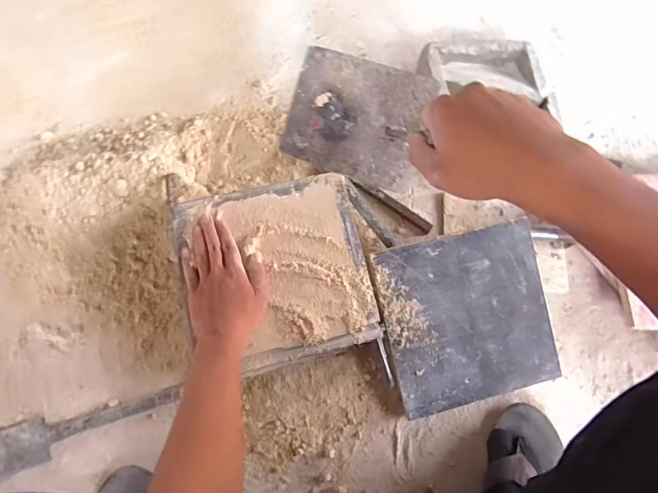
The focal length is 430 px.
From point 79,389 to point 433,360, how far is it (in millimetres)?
519

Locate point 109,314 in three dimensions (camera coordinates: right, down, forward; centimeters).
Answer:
(-33.5, 10.4, 66.2)

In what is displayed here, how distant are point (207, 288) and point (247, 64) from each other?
0.48 m

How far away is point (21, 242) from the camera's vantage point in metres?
0.68

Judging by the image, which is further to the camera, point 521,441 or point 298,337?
point 521,441

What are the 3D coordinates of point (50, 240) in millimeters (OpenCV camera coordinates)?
(-420, -9, 659)

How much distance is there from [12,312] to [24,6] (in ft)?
1.99

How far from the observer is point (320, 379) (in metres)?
0.64

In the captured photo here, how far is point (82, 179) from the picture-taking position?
649mm

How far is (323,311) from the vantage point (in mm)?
558

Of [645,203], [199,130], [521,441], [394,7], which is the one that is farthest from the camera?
[394,7]

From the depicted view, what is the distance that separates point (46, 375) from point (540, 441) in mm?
724

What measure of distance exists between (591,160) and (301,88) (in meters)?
0.26

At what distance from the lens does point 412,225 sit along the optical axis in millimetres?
715

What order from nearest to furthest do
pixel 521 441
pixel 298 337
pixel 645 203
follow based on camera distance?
pixel 645 203 → pixel 298 337 → pixel 521 441

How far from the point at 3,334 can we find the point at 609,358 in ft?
3.07

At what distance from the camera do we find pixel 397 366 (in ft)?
2.03

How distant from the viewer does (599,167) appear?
0.856ft

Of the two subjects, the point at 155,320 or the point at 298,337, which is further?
the point at 155,320

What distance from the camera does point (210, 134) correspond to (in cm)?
75.5

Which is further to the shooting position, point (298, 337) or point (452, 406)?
point (452, 406)

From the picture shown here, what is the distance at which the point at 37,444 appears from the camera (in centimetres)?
60.8

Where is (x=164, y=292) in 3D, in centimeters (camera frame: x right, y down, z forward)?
(-25.5, 7.2, 67.2)
